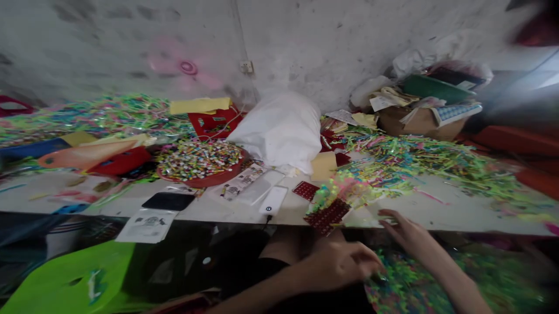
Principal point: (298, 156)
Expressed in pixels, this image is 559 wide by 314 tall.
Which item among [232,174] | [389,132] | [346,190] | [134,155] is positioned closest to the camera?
[346,190]

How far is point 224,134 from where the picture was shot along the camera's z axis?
3.237ft

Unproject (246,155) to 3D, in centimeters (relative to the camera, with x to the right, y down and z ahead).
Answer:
(-29.7, -1.0, 78.6)

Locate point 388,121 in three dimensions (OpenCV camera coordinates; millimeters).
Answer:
(641, -334, 978)

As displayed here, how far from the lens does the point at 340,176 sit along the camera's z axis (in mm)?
480

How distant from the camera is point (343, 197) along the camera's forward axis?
520 mm

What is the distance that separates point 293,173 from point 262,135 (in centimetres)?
29.2

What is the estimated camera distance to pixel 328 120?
3.960ft

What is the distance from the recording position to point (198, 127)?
0.88 meters

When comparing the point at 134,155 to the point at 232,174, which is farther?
the point at 134,155

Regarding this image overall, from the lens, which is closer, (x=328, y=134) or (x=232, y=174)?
(x=232, y=174)

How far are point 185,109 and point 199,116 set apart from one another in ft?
0.30

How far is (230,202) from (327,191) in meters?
0.39

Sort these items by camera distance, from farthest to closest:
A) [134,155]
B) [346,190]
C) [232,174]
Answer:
[134,155] → [232,174] → [346,190]

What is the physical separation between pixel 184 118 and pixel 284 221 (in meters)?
1.47

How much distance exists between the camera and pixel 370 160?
0.84 meters

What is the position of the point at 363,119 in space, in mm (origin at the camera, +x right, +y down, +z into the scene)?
(535, -412, 1118)

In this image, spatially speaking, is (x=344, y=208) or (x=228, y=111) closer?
(x=344, y=208)

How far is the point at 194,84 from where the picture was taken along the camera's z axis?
1.15 metres

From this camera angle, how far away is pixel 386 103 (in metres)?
0.85

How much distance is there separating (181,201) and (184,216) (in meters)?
0.10

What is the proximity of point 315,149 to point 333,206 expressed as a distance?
35.7cm

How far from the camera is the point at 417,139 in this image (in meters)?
0.84
